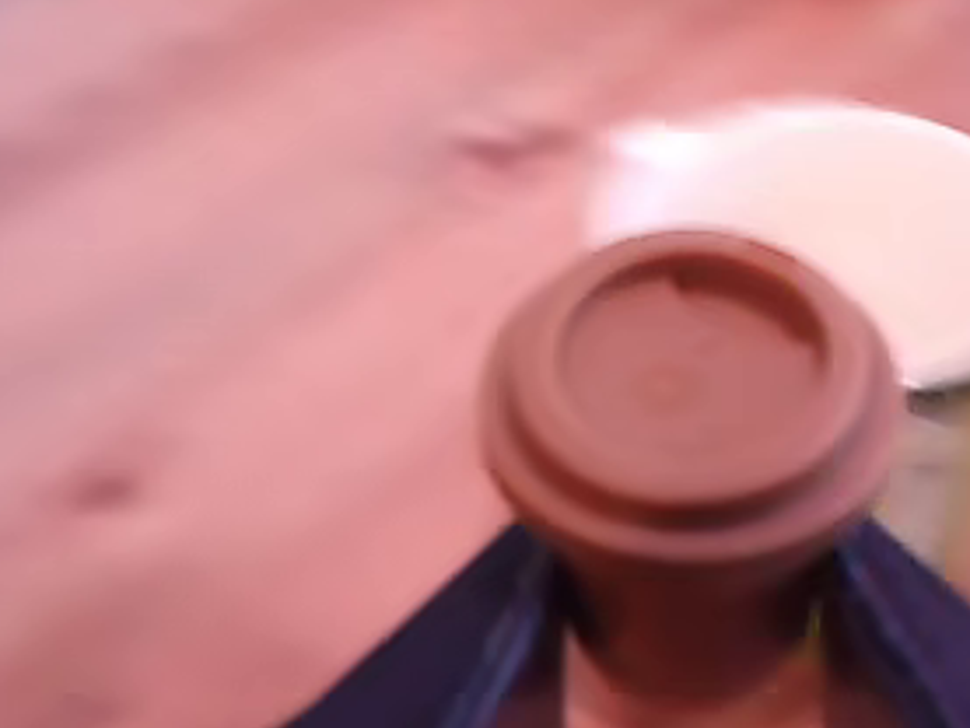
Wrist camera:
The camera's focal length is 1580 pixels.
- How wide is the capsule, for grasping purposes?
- 2.8 cm
